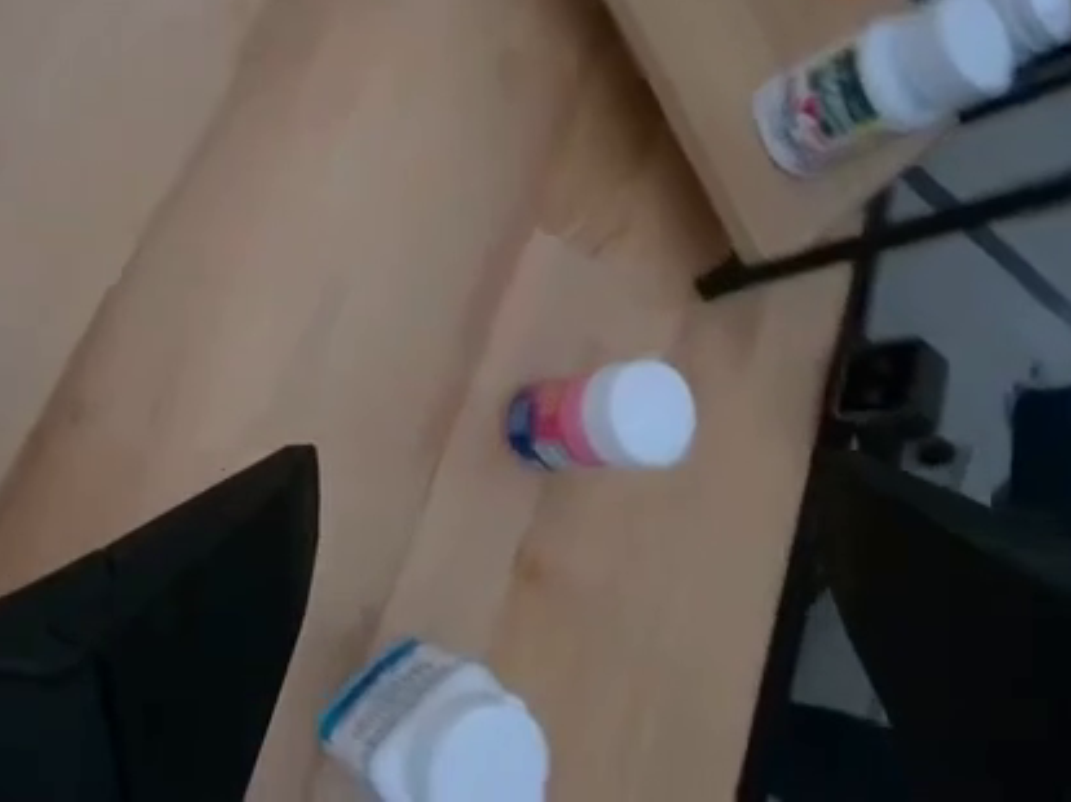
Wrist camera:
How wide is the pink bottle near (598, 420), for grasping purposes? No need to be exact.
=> About 4cm.
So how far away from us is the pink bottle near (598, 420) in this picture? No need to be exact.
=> About 30cm.
